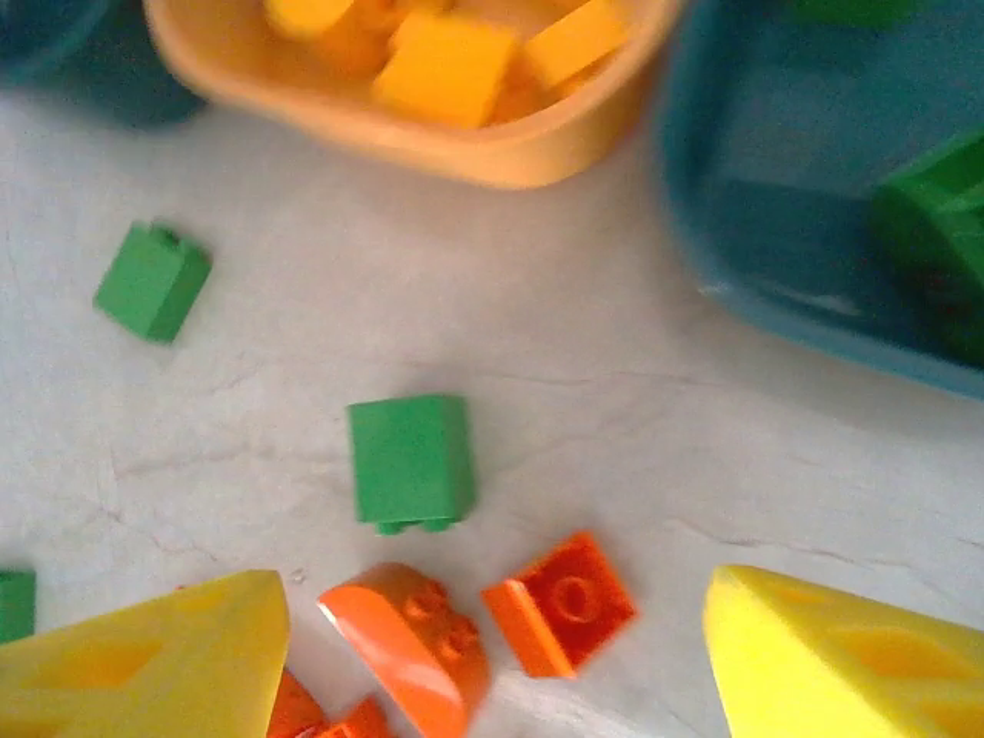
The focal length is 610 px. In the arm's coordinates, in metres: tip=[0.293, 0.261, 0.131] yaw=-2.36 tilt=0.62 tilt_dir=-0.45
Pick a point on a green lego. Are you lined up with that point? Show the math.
Green lego: at (415, 477)
Going straight down, the gripper lands at: (573, 513)
Error right in the image: about -0.045 m
Error up in the image: about 0.013 m
Image right, in the arm's axes = (cos(yaw), sin(yaw)) = (cos(-2.36), sin(-2.36)) = (-0.710, -0.704)
Image up, in the arm's axes = (-sin(yaw), cos(yaw)) = (0.704, -0.710)
Move = error right * image right + error up * image up = -0.045 * (-0.710, -0.704) + 0.013 * (0.704, -0.710) = (0.041, 0.022) m
Target = tip + move = (0.293, 0.261) + (0.041, 0.022) = (0.334, 0.283) m
Distance to move = sqrt(0.041^2 + 0.022^2) = 0.047 m
Lined up (within 0.02 m)? 0.047 >= 0.02, so no
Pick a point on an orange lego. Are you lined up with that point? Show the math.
Orange lego: at (558, 608)
Going straight down, the gripper lands at: (573, 513)
Error right in the image: about -0.002 m
Error up in the image: about -0.026 m
Image right, in the arm's axes = (cos(yaw), sin(yaw)) = (cos(-2.36), sin(-2.36)) = (-0.710, -0.704)
Image up, in the arm's axes = (-sin(yaw), cos(yaw)) = (0.704, -0.710)
Move = error right * image right + error up * image up = -0.002 * (-0.710, -0.704) + (-0.026) * (0.704, -0.710) = (-0.017, 0.020) m
Target = tip + move = (0.293, 0.261) + (-0.017, 0.020) = (0.276, 0.281) m
Distance to move = sqrt((-0.017)^2 + 0.020^2) = 0.026 m
Lined up (within 0.02 m)? 0.026 >= 0.02, so no
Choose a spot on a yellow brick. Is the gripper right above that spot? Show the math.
Yellow brick: at (589, 31)
Going straight down, the gripper lands at: (573, 513)
Error right in the image: about 0.012 m
Error up in the image: about 0.157 m
Image right, in the arm's axes = (cos(yaw), sin(yaw)) = (cos(-2.36), sin(-2.36)) = (-0.710, -0.704)
Image up, in the arm's axes = (-sin(yaw), cos(yaw)) = (0.704, -0.710)
Move = error right * image right + error up * image up = 0.012 * (-0.710, -0.704) + 0.157 * (0.704, -0.710) = (0.102, -0.120) m
Target = tip + move = (0.293, 0.261) + (0.102, -0.120) = (0.395, 0.141) m
Distance to move = sqrt(0.102^2 + (-0.120)^2) = 0.157 m
Lined up (within 0.02 m)? 0.157 >= 0.02, so no
